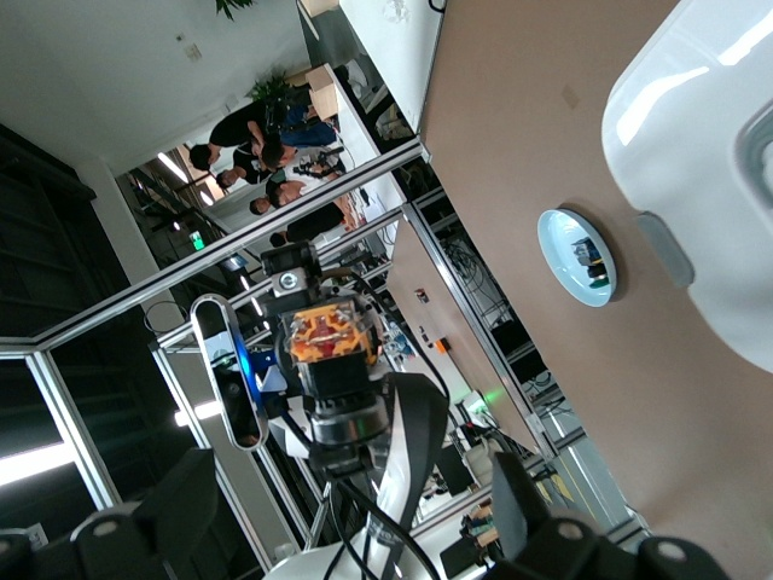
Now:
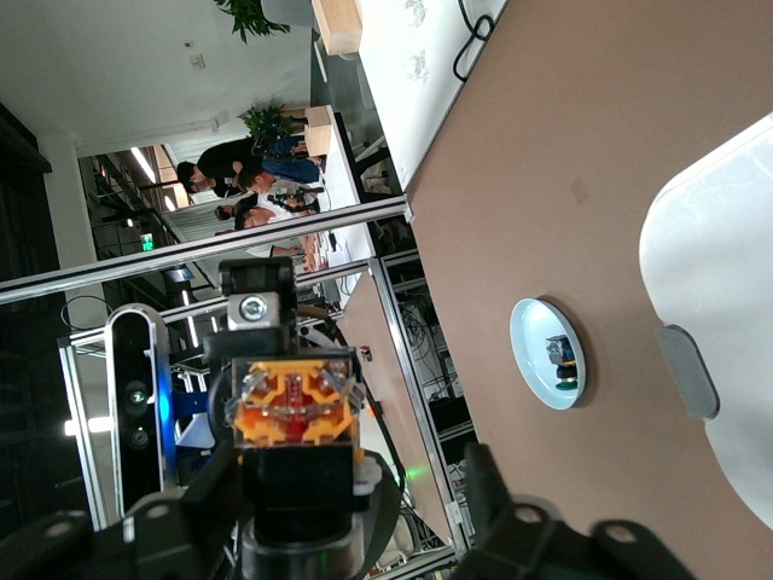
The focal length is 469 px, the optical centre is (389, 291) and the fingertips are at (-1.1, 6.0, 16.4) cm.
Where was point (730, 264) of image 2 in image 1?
[670, 148]
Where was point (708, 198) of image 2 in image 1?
[641, 95]
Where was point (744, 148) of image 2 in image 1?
[657, 46]
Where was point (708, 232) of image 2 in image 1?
[648, 124]
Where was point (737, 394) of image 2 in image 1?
[702, 258]
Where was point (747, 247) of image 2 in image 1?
[678, 131]
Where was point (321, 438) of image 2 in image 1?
[344, 351]
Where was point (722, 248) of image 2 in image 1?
[662, 135]
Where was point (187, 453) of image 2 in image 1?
[269, 396]
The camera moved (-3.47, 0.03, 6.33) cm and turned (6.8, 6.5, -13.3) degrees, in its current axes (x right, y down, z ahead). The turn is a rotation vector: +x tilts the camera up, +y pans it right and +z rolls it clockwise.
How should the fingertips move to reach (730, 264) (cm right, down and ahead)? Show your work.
In image 1: (670, 148)
Lens distortion: small
With the camera's turn undone = (670, 148) rotated by (-6.8, -6.5, 13.3) degrees = (614, 270)
Parallax in x = 614 - 730 = -116 px
Pixels from centre = 614 - 389 = 225 px
Depth = (focal length * move right - pixels from centre * move ahead) / parallax = (469 * (-3.47) - 225 * 6.33) / (-116) = (-1627.43 - 1424.25) / (-116) = -3051.68 / (-116) = 26.3 cm
Right of the camera ~ 19.3 cm
Down from the camera ~ -1.6 cm
Offset = (right, down, depth) - fingertips = (19.3, -1.6, 26.3) - (-1.1, 6.0, 16.4) = (20.4, -7.6, 9.9) cm
If I closed now, would that point be between the fingertips? no
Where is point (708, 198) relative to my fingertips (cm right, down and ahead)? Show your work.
In image 1: (641, 95)
Lens distortion: small
With the camera's turn undone = (641, 95) rotated by (-6.8, -6.5, 13.3) degrees = (598, 217)
Parallax in x = 598 - 708 = -110 px
Pixels from centre = 598 - 389 = 209 px
Depth = (focal length * move right - pixels from centre * move ahead) / parallax = (469 * (-3.47) - 209 * 6.33) / (-110) = (-1627.43 - 1322.97) / (-110) = -2950.4 / (-110) = 26.8 cm
Right of the camera ~ 18.5 cm
Down from the camera ~ -5.4 cm
Offset = (right, down, depth) - fingertips = (18.5, -5.4, 26.8) - (-1.1, 6.0, 16.4) = (19.6, -11.4, 10.4) cm
If I closed now, would that point be between the fingertips? no
